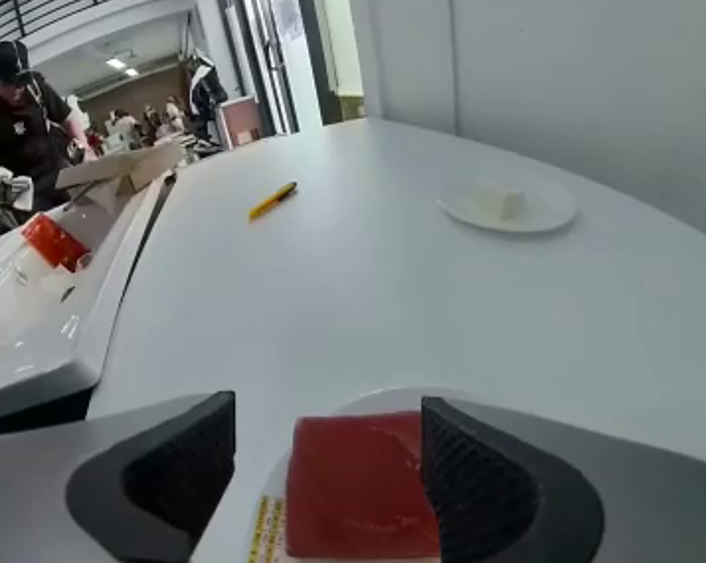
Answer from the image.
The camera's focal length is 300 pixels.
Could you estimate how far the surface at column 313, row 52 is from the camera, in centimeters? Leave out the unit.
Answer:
152.1
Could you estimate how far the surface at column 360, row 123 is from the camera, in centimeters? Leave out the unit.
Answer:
82.2
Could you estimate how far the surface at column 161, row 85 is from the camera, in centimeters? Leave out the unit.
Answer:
372.0
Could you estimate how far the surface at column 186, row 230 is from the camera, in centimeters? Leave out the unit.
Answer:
38.1
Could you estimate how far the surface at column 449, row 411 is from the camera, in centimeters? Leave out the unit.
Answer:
8.0
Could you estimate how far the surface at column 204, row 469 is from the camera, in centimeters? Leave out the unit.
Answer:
6.8
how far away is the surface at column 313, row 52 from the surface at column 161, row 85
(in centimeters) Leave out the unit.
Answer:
408.8
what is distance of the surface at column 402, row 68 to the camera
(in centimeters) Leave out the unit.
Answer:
68.7
